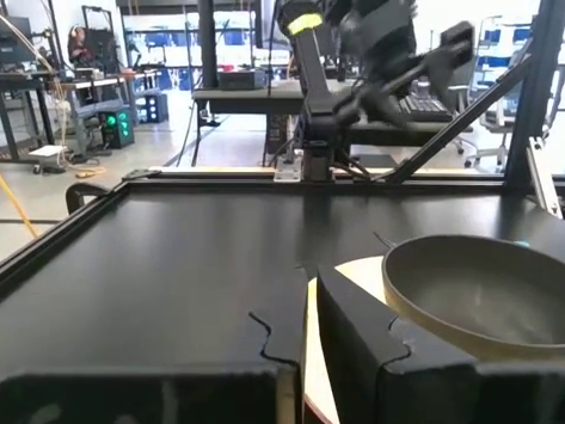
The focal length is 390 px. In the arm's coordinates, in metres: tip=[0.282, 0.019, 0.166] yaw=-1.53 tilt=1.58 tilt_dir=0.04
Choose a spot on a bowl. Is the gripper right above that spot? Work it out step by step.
Bowl: at (501, 293)
Going straight down, the gripper lands: below the picture
Offset right in the picture: about 0.173 m
Offset up in the picture: about 0.185 m
Picture right, in the arm's axes = (cos(yaw), sin(yaw)) = (cos(-1.53), sin(-1.53)) = (0.041, -0.999)
Picture up, in the arm's axes = (-sin(yaw), cos(yaw)) = (0.999, 0.041)
Move = offset right * picture right + offset up * picture up = 0.173 * (0.041, -0.999) + 0.185 * (0.999, 0.041) = (0.192, -0.165) m
New position = tip + move = (0.282, 0.019) + (0.192, -0.165) = (0.474, -0.146) m
Length of the move = sqrt(0.192^2 + (-0.165)^2) = 0.253 m
Lined up (within 0.02 m)? 0.253 >= 0.02, so no
